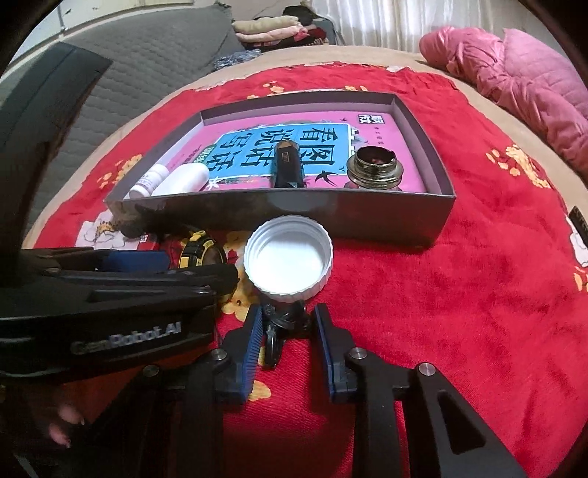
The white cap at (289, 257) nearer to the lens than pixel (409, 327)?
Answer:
no
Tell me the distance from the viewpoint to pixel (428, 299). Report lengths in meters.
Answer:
0.108 meters
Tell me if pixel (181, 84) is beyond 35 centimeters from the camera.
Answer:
yes
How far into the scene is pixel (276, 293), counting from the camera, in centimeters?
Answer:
11.3 centimeters
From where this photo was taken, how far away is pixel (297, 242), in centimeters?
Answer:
13.5 centimeters
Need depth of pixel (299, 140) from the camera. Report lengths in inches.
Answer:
8.6 inches
